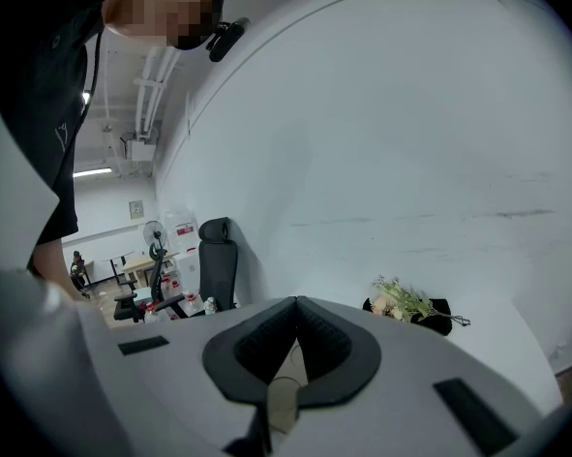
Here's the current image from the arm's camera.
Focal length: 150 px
depth from camera for the surface at (338, 263)
[m]
Answer:
About 0.539m from the camera.
Is it the case that the surface at (275, 268) is closer to the camera than the surface at (376, 174)?
Answer:
no
From the camera's viewpoint, is the surface at (305, 278) closer in than the surface at (397, 216)?
Answer:
no
Estimate how far from the lens the surface at (311, 215) is. [m]
Answer:
0.574m, roughly.
